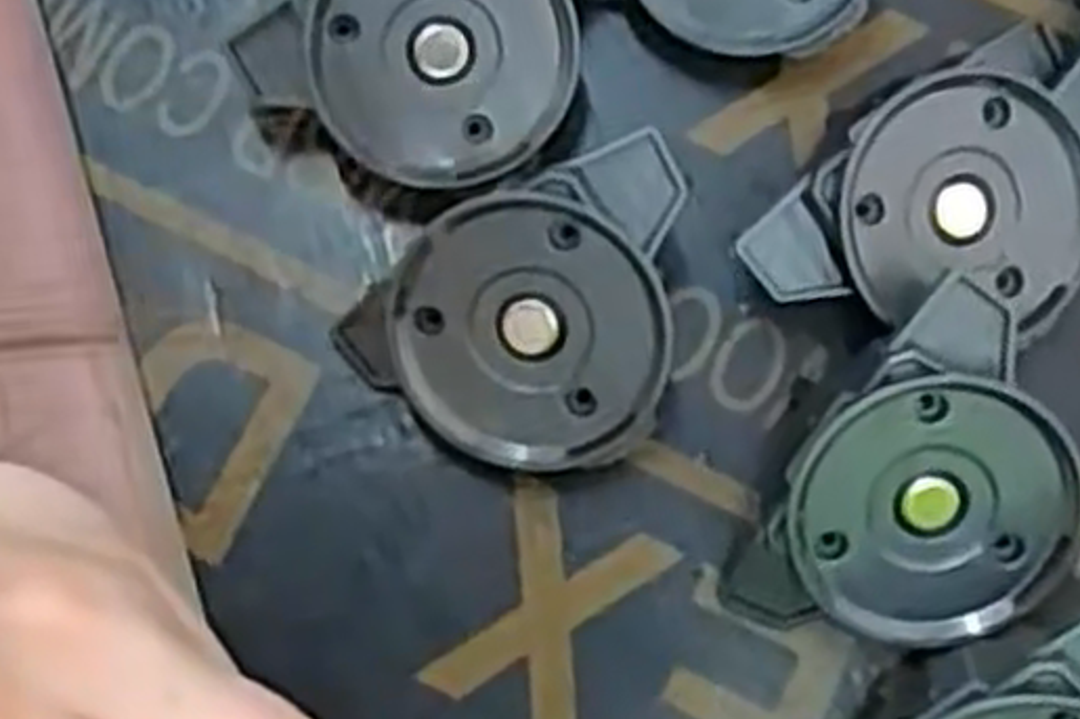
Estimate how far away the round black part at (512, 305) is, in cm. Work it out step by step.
Endpoints: (337, 328), (674, 328)
Real size ≈ 5.2 cm
Apparent size = 674 - 337 = 337 px
Focal length ≈ 1540 px
Depth = focal length × real size / apparent size = 1540 × 5.2 / 337 = 23.8 cm
